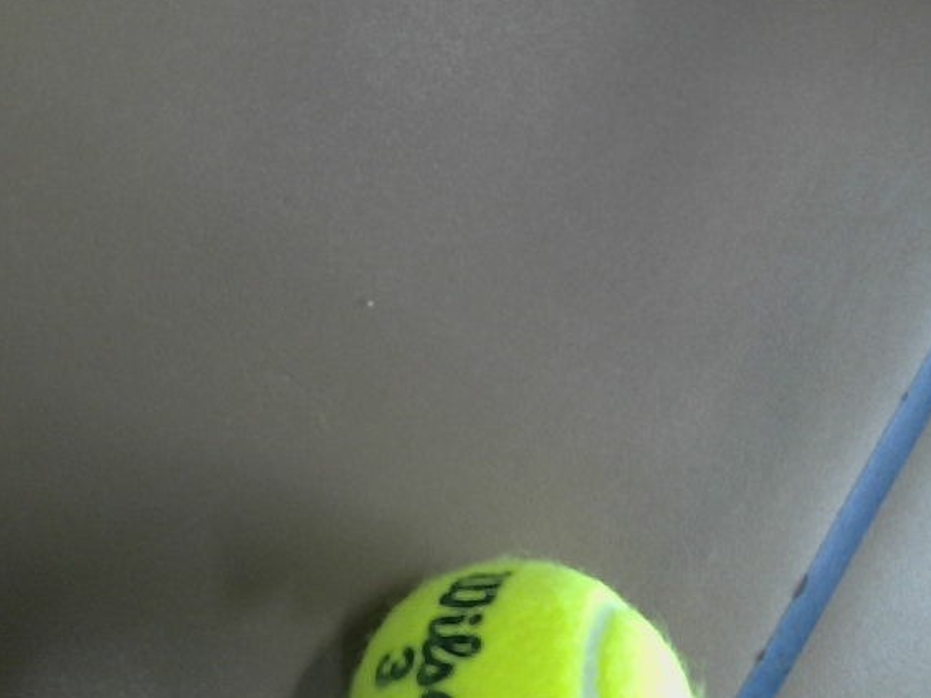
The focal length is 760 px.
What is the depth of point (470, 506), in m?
0.175
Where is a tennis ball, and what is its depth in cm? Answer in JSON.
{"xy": [508, 657], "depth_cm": 12.5}
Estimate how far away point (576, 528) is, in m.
0.181
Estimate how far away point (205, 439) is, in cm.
16.0
